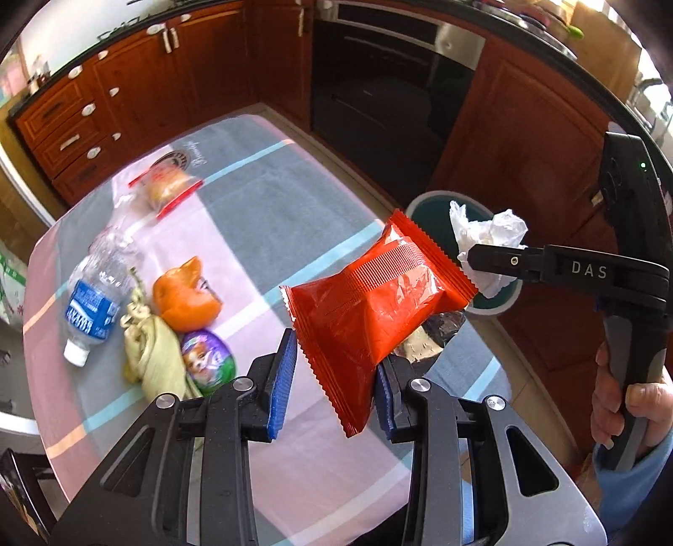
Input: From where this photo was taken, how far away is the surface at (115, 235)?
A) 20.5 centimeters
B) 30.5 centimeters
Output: A
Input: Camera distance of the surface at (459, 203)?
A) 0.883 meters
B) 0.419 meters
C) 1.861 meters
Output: B
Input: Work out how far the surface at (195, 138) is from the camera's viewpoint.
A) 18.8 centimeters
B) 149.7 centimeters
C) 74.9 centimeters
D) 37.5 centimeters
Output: D
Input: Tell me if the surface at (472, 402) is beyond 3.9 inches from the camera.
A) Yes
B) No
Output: B
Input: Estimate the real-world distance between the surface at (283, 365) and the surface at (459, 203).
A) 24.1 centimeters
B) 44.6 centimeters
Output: B
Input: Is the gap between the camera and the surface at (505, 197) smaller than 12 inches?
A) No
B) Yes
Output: A
